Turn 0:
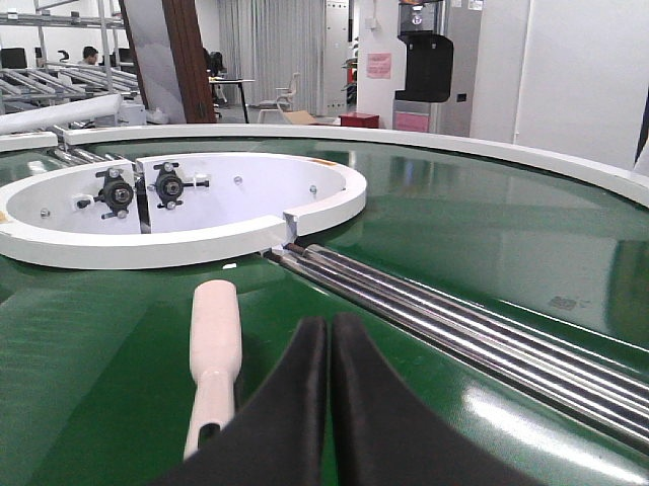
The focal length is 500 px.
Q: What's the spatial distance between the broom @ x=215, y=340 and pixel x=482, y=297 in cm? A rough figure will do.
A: 33 cm or so.
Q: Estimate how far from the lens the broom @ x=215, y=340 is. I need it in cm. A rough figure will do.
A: 37 cm from the camera.
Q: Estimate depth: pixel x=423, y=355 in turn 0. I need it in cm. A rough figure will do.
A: Maybe 45 cm.
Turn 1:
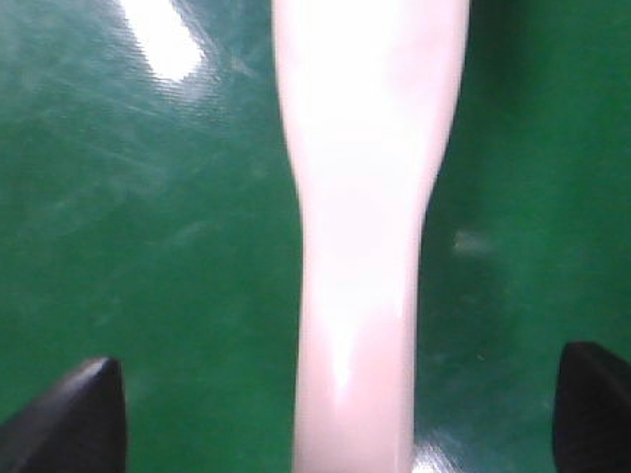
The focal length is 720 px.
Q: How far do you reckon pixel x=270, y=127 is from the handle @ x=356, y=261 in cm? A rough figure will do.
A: I get 7 cm.
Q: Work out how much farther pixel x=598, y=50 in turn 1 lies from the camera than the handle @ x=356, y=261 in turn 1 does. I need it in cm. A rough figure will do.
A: 5 cm.
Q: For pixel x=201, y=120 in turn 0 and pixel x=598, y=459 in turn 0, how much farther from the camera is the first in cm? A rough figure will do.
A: Around 173 cm, I think.
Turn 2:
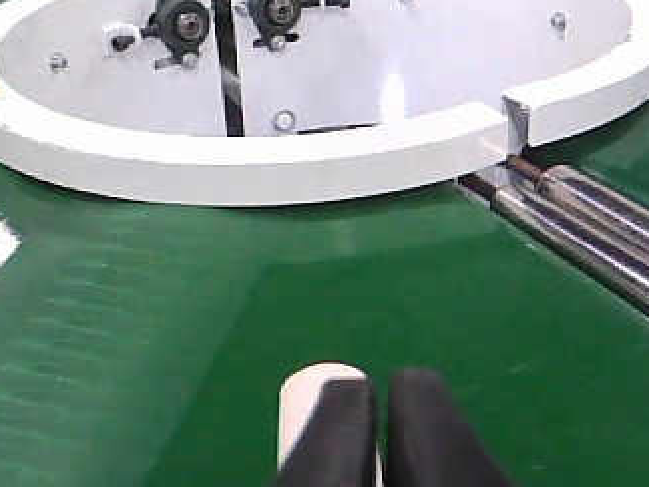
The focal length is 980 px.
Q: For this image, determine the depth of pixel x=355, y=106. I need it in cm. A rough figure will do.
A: Approximately 120 cm.
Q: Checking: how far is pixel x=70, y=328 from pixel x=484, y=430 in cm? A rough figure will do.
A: Approximately 23 cm.
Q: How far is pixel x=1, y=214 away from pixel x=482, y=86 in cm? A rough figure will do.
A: 62 cm or so.
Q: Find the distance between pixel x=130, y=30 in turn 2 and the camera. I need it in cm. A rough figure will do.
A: Depth: 104 cm.
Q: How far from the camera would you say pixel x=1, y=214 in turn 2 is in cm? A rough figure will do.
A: I'd estimate 67 cm.
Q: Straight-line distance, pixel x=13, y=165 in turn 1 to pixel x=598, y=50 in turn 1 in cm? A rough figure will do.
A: Roughly 16 cm in a straight line.
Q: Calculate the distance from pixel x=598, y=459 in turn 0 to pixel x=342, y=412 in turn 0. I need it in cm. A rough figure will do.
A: Around 32 cm, point to point.
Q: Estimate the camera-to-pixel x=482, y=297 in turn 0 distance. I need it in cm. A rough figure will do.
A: 57 cm, roughly.
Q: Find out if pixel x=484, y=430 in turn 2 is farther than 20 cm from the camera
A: yes
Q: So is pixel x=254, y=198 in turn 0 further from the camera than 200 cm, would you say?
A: no
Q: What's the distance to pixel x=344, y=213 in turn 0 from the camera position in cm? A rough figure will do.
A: The depth is 79 cm.
